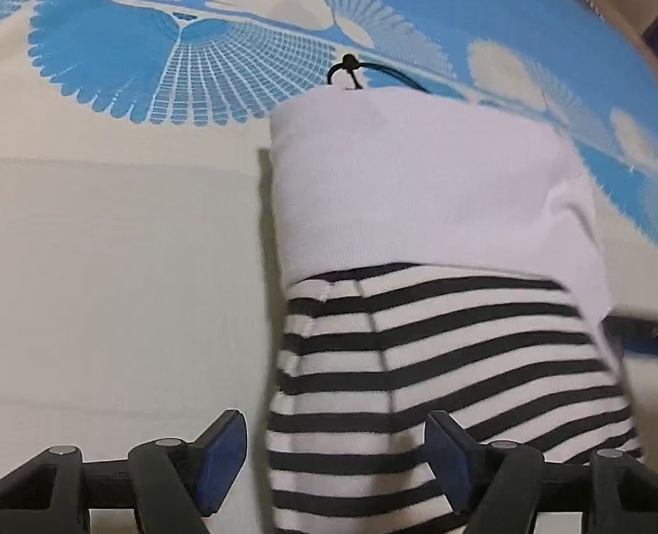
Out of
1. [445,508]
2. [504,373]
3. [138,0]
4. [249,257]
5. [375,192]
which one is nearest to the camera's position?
[445,508]

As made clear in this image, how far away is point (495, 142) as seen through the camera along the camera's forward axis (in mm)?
285

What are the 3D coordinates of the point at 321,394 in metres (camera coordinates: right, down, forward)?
(-0.003, 0.052, 0.192)

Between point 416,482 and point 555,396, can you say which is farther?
point 555,396

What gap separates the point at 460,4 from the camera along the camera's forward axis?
2.074 ft

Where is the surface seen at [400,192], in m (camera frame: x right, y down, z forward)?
(0.036, -0.038, 0.240)

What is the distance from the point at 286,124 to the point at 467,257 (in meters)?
0.13

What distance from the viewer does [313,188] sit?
24.3 cm

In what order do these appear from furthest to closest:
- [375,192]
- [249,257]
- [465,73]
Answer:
[465,73]
[249,257]
[375,192]

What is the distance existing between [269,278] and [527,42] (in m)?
0.64

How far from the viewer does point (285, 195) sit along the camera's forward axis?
25.2cm

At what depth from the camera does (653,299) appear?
441 mm

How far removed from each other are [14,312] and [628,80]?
109.7cm

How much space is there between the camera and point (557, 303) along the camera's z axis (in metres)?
0.24

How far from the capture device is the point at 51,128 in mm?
267

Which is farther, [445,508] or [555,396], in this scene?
[555,396]

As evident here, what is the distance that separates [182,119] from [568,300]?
0.27 m

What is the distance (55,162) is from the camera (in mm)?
256

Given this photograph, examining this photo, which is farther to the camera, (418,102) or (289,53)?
(289,53)

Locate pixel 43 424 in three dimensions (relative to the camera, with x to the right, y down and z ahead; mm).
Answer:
(-133, 70, 186)

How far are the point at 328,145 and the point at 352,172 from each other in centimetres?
2.4

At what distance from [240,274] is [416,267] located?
0.329 feet

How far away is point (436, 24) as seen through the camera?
555 millimetres
